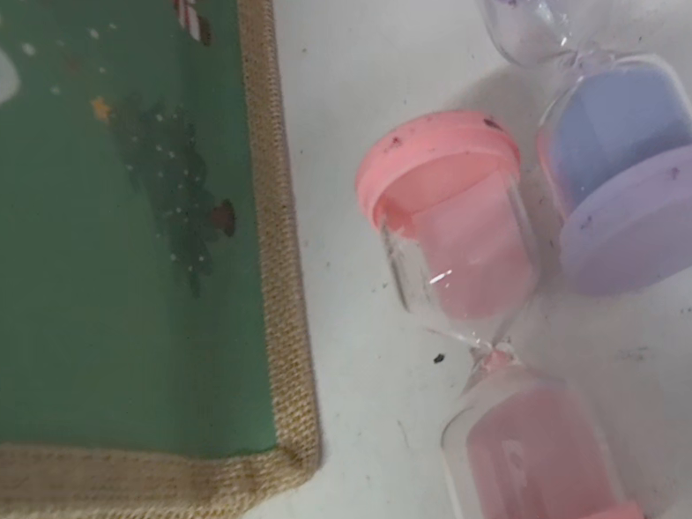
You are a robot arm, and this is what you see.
Using depth, how far is the spot at x=216, y=125 from the spot at x=643, y=211?
142 mm

Please tell me the depth of the spot at x=249, y=334 as seen from the camera.
182 mm

What distance is the spot at x=688, y=34 from the camera at?
146 mm

I'm trying to figure out how much farther back the spot at x=216, y=125 is than the spot at x=390, y=320. Any idea?
36 mm

Please report the distance between the lens and the spot at x=689, y=64.
144 mm

Estimate depth: the spot at x=409, y=503.
148 mm

I want to know how far the spot at x=643, y=211 is from the camera.
104 mm

What is the Euclidean distance between the spot at x=688, y=34 and the spot at x=689, y=64?
9 mm

